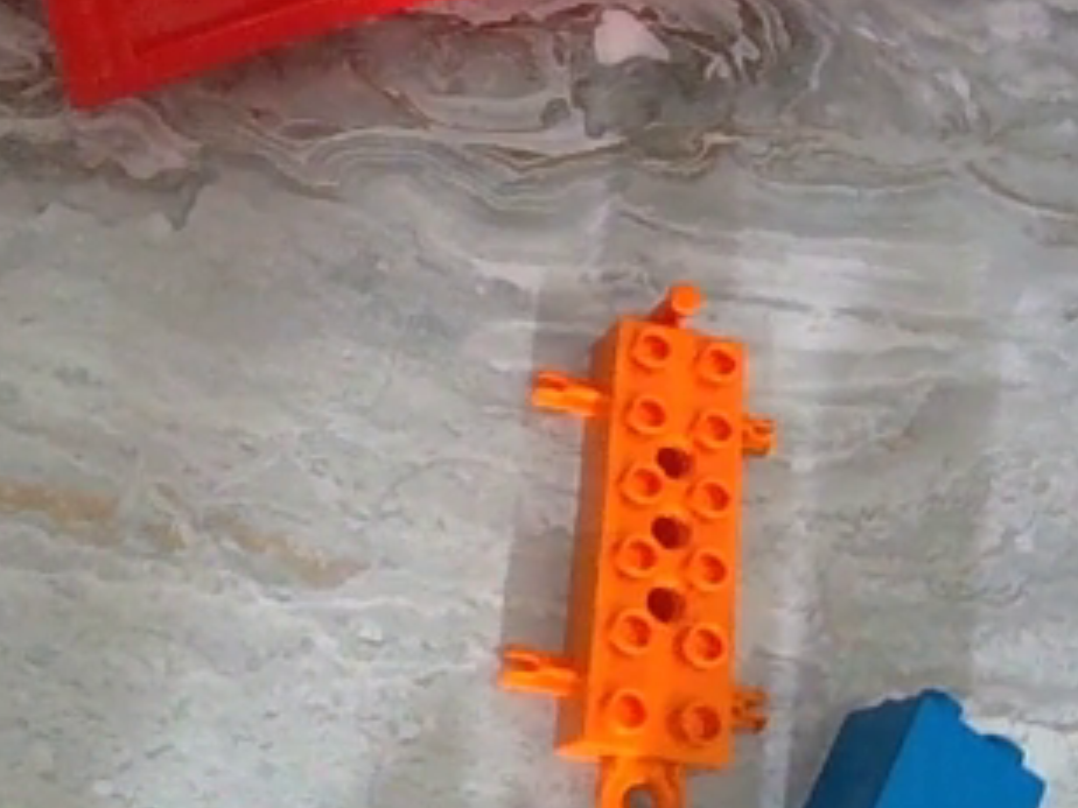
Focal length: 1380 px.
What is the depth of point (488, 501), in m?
0.31
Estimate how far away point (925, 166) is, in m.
0.39
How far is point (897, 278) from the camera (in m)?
0.37
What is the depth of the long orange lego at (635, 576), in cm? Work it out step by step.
Real span: about 10.1 cm
Endpoints: (630, 794), (642, 319)
Apparent span = sqrt((642 - 630)^2 + (794 - 319)^2) = 475 px
Depth = focal length * real span / apparent span = 1380 * 10.1 / 475 = 29.3 cm
